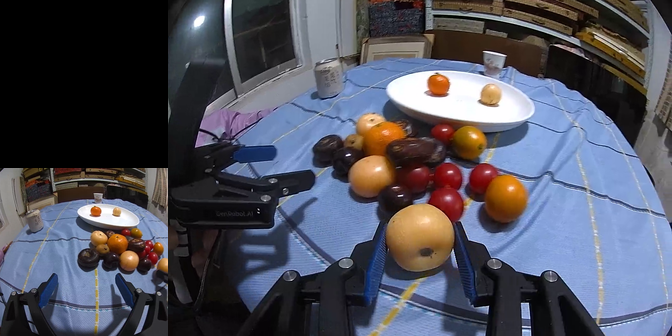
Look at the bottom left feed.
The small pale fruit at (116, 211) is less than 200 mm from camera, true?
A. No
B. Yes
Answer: A
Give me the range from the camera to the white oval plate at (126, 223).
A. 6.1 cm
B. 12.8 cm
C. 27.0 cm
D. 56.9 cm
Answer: C
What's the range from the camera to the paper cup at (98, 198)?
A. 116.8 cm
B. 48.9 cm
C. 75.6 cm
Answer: B
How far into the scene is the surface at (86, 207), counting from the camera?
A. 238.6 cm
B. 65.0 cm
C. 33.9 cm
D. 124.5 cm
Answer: C
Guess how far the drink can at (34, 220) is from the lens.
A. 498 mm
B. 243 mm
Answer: B
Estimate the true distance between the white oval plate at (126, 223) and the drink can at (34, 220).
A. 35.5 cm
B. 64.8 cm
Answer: A
